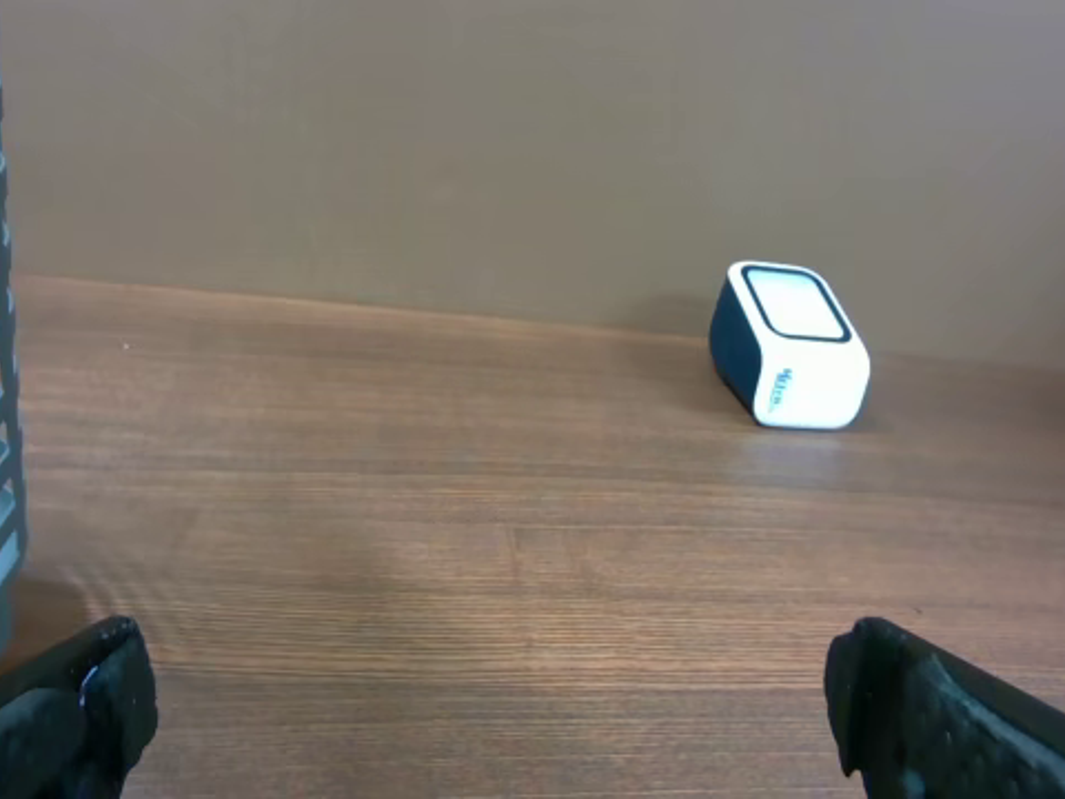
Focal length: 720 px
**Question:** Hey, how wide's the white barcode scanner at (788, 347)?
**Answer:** Approximately 111 mm.

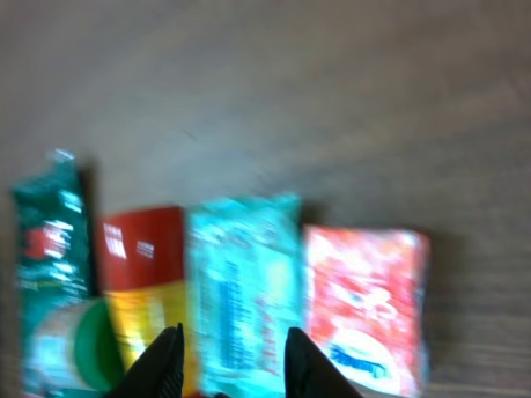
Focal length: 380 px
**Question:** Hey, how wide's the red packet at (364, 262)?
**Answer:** Approximately 51 mm.

